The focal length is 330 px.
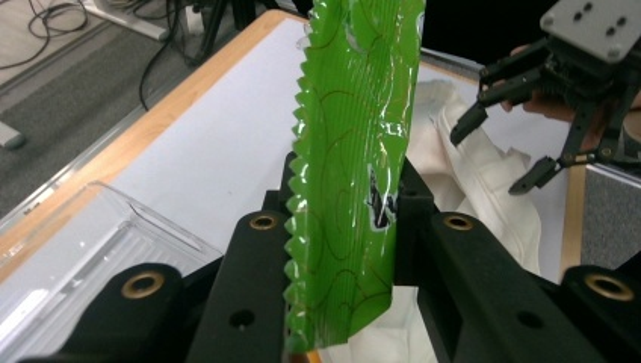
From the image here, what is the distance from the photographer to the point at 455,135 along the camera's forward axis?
0.978 ft

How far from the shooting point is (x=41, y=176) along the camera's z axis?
44.04 inches

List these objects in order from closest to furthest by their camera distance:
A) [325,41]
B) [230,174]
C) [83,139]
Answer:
[325,41] → [230,174] → [83,139]

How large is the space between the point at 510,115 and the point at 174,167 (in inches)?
18.93

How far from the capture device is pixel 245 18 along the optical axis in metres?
1.568

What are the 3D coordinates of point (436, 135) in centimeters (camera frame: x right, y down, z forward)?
(13.2, -5.3, 37.5)

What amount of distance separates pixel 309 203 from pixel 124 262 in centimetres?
34.6

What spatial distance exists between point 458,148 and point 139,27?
5.715 ft

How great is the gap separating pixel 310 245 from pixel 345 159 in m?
0.020

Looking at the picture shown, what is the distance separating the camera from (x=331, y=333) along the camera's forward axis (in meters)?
0.073

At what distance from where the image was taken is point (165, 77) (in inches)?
56.31

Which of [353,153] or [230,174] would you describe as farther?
[230,174]

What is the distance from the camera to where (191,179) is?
395mm

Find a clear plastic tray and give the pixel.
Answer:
(82,250)

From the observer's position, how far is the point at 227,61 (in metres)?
0.538

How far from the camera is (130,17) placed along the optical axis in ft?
5.278

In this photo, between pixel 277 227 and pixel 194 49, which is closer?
pixel 277 227

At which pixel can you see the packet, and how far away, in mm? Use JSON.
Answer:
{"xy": [351, 174], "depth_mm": 72}

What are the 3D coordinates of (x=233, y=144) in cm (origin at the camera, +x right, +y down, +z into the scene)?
(-11.3, -4.9, 42.8)
